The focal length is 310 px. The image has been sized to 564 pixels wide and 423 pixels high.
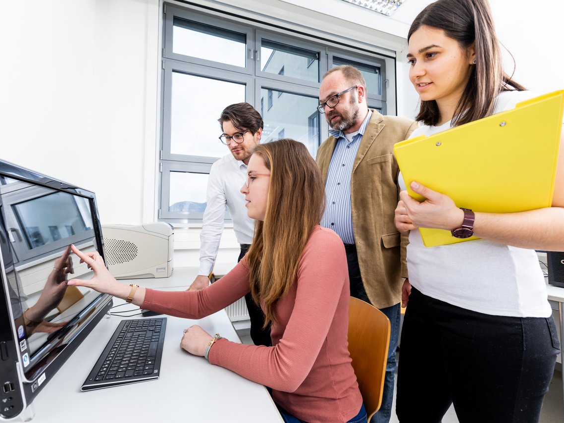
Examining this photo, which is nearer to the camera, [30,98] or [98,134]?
[30,98]

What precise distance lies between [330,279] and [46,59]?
5.81 ft

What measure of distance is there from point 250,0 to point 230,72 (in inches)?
23.9

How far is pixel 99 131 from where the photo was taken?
2.37 m

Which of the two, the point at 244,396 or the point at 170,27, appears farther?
the point at 170,27

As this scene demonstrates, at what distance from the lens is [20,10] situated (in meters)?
1.31

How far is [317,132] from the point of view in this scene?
10.8ft

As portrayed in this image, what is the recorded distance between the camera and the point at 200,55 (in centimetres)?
286

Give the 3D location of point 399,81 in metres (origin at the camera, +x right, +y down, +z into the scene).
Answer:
(1.35, -1.48, 3.45)

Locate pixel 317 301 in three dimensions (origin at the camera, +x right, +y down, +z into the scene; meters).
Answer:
(0.08, 0.20, 0.68)

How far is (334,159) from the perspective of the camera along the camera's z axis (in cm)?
156

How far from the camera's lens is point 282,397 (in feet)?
2.50

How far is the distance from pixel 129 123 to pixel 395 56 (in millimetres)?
2925

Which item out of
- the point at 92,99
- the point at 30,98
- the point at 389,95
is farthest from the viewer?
the point at 389,95

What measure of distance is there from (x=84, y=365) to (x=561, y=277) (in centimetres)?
213

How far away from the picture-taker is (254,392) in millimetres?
620

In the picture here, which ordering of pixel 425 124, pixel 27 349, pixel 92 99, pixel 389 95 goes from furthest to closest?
pixel 389 95 → pixel 92 99 → pixel 425 124 → pixel 27 349

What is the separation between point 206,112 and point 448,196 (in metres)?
2.60

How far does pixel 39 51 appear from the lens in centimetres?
147

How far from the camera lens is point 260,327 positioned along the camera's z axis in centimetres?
154

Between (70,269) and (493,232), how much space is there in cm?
97

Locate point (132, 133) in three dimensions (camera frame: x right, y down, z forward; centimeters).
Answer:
(-118, -62, 246)

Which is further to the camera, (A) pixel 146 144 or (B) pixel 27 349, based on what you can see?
(A) pixel 146 144
